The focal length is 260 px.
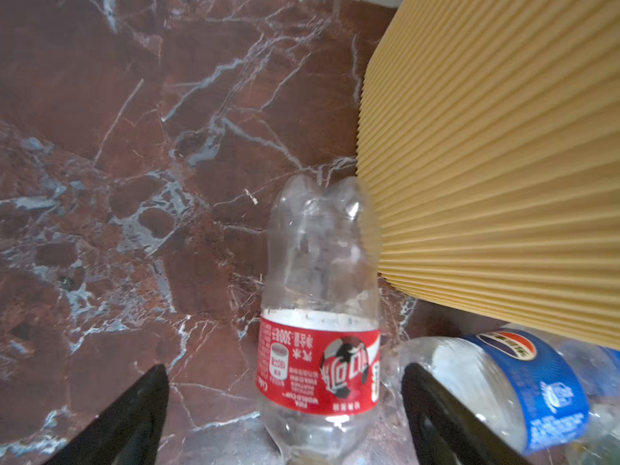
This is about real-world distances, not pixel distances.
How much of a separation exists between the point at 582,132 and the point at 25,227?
23.3cm

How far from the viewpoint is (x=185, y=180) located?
157mm

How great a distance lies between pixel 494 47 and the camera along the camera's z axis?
0.090 metres

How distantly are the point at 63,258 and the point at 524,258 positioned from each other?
0.704 ft

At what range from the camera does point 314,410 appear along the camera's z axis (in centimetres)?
10.7

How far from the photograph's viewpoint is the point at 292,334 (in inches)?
4.43

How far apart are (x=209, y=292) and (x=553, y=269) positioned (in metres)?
0.154

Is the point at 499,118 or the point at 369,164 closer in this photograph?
the point at 499,118

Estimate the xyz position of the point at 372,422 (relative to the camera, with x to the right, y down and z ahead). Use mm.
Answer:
(27, 80, 120)

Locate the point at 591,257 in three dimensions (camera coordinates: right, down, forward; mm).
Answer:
(78, 7, 81)

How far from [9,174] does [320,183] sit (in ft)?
0.598

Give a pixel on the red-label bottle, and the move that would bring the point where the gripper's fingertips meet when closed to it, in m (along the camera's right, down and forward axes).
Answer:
[317, 322], offset (0.013, -0.015, 0.019)

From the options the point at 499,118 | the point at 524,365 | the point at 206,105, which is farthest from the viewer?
the point at 206,105

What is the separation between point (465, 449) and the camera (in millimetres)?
66

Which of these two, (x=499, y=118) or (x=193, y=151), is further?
(x=193, y=151)

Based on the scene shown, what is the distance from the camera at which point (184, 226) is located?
154 millimetres

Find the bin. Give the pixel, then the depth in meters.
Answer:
[519, 161], 0.086 meters

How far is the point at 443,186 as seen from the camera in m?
0.117

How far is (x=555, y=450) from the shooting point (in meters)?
0.207
